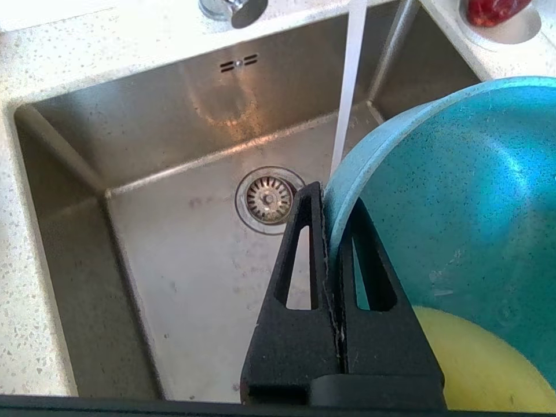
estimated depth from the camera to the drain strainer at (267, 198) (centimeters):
61.5
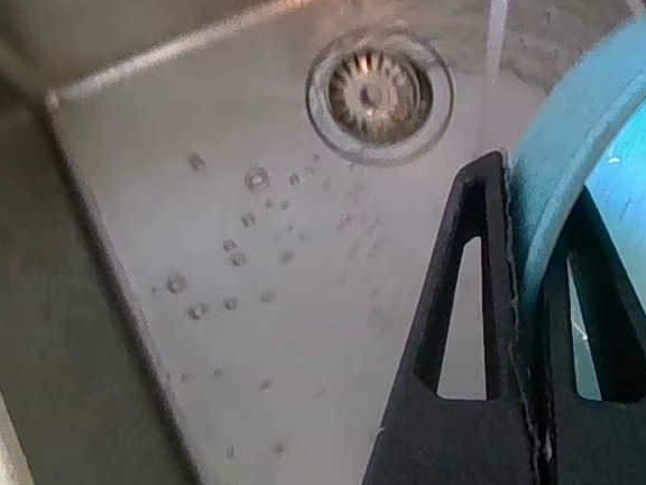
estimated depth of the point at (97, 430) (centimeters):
40.9
